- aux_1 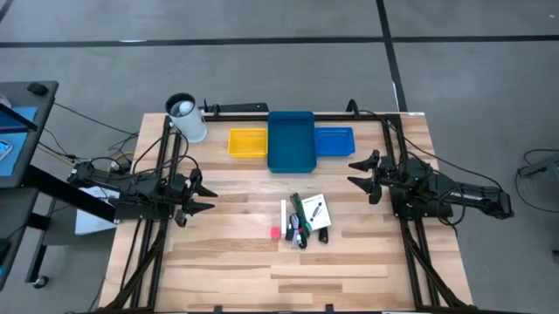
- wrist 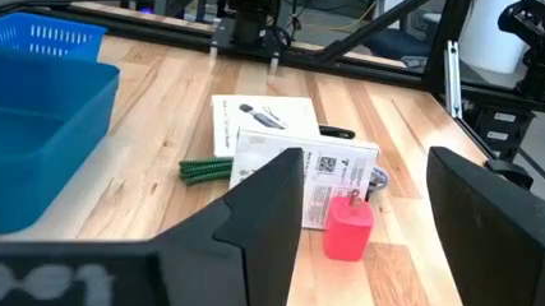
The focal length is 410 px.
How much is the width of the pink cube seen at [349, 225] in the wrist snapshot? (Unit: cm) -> 3.6 centimeters
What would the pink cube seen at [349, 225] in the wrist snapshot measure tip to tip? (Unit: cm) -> 5.6 centimeters
